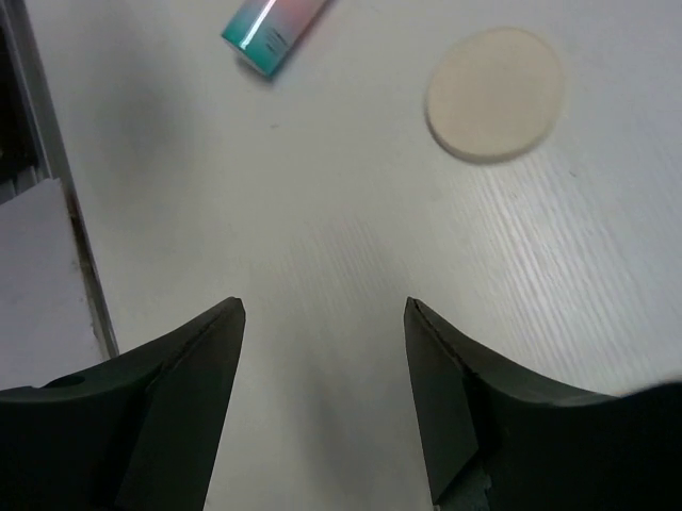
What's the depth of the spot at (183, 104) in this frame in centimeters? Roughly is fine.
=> 36
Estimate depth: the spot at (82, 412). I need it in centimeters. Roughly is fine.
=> 6
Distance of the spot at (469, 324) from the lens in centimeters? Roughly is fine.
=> 28
